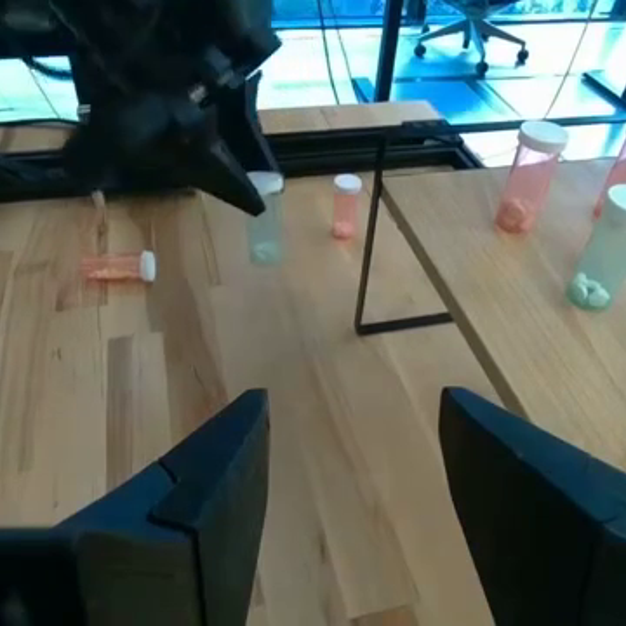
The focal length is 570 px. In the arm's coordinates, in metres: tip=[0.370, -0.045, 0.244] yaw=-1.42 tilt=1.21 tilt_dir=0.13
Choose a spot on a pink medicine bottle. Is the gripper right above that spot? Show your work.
Pink medicine bottle: pixel (545, 138)
Spot straight below the gripper: below the image
Error right in the image ≈ 0.119 m
Error up in the image ≈ 0.222 m
Image right, in the arm's axes = (cos(yaw), sin(yaw)) = (cos(-1.42), sin(-1.42)) = (0.150, -0.989)
Image up, in the arm's axes = (-sin(yaw), cos(yaw)) = (0.989, 0.150)
Move = error right × image right + error up × image up = 0.119 × (0.150, -0.989) + 0.222 × (0.989, 0.150) = (0.237, -0.084) m
Target = tip + move = (0.370, -0.045) + (0.237, -0.084) = (0.607, -0.129) m
Length of the move = √(0.237² + (-0.084)²) = 0.251 m
Lined up (within 0.02 m)? 0.251 ≥ 0.02, so no
